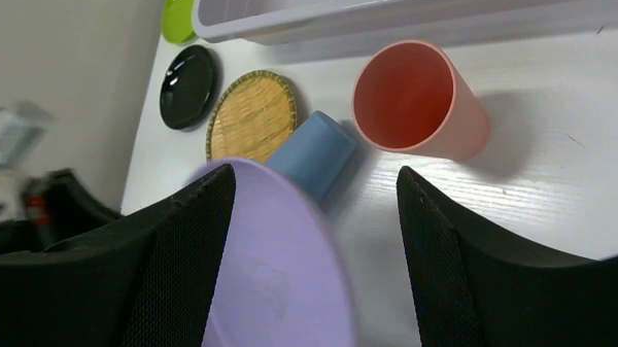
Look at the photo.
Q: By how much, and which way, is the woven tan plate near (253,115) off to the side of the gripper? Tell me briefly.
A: Approximately 10.5 cm to the left.
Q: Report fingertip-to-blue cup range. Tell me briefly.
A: 28.0 cm in a straight line.
